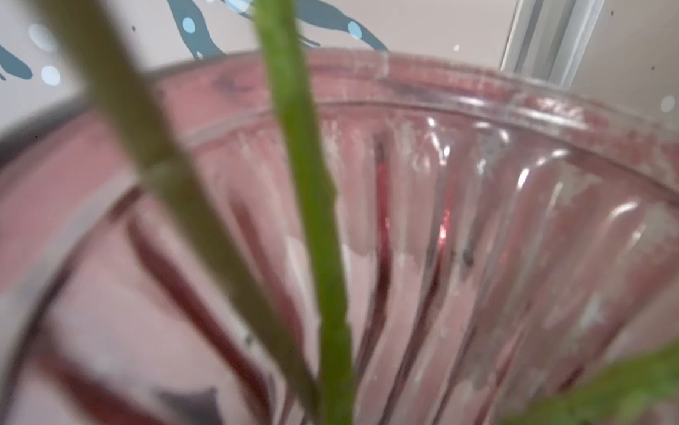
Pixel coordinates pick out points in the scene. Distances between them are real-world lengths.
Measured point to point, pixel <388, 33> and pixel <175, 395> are 25.3 cm apart.
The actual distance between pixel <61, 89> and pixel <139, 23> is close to 6.2 cm.
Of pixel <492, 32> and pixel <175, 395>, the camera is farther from pixel <492, 32>.
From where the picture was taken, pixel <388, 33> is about 26.9 cm away.
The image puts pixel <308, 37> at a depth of 26.3 cm.
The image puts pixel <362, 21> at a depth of 26.2 cm.
